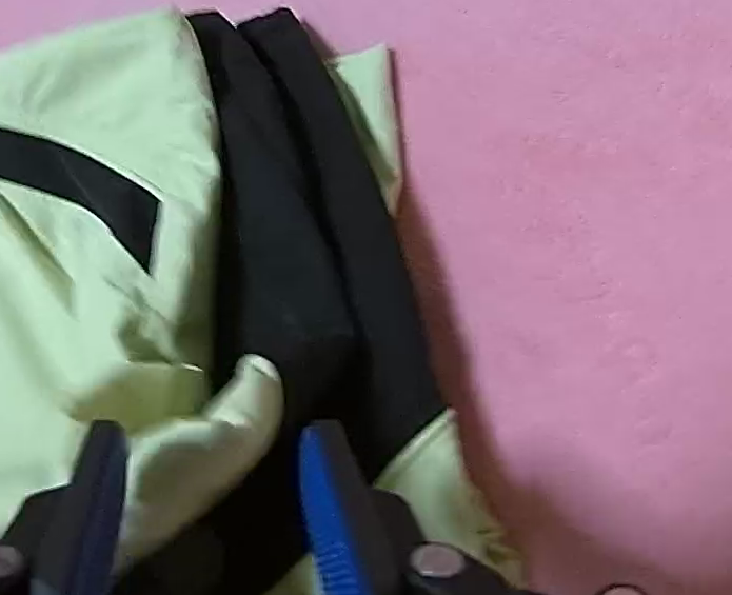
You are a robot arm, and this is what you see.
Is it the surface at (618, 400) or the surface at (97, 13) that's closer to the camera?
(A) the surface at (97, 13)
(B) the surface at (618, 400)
B
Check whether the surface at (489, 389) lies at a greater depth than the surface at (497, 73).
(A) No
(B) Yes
A
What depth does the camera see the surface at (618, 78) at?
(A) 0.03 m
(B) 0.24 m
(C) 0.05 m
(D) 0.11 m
B
